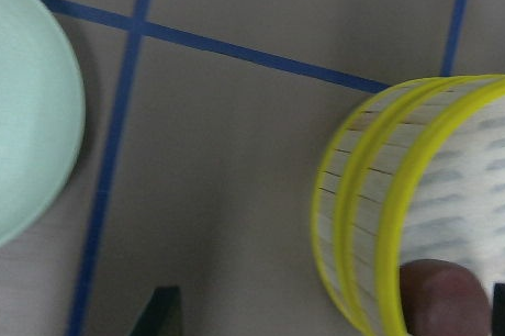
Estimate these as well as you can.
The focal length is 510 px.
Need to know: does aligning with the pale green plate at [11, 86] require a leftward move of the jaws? Yes.
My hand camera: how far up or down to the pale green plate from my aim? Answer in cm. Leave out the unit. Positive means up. +5.8
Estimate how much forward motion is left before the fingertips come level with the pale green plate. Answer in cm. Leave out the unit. 18.4
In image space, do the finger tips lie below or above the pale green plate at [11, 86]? Below.
